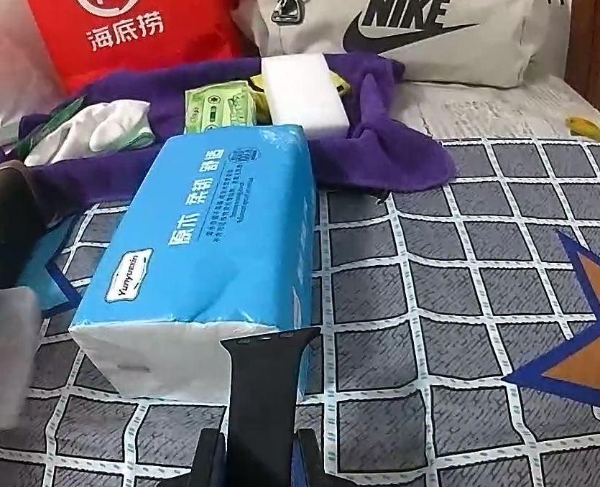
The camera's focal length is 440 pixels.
The depth of the beige Nike bag @ column 398, row 1 minus the depth of the purple towel @ column 391, row 158 comes out to 118 mm.
distance from the surface at column 568, row 310 to the purple towel @ column 391, row 158 is roughly 142 mm
In camera coordinates, the checked bedspread @ column 462, row 344 has a depth of 192 mm.
A string stretched from the blue tissue pack @ column 218, row 251 to the beige Nike bag @ column 398, row 1 would measure 366 mm.
Seen from the camera, the surface at column 568, row 310 lies at a depth of 205 mm.
From the look of it, the surface at column 49, row 414 is 179 mm from the camera.
In terms of distance to the camera, between the surface at column 95, row 140 and the blue tissue pack @ column 218, row 251 the larger belongs to the surface at column 95, row 140.
Measured from the camera, the surface at column 236, row 374 is 122 mm away.
